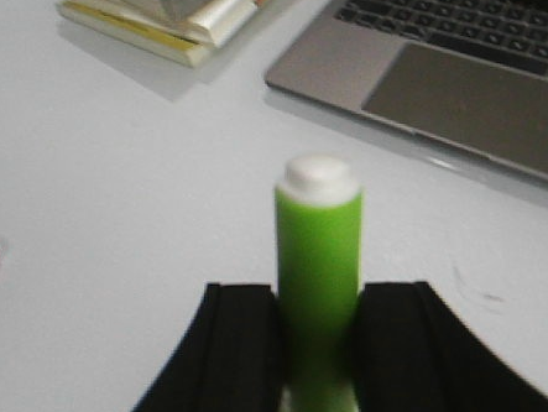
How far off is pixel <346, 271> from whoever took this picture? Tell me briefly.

The camera's distance to pixel <346, 271> comes out to 0.104 metres.

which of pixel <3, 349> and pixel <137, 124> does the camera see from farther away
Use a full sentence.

Looking at pixel <3, 349> and pixel <137, 124>, the one further back is pixel <137, 124>.

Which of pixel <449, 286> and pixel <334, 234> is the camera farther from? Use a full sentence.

Comparing how far pixel <449, 286> and pixel <334, 234> are from the camera, the farther is pixel <449, 286>.

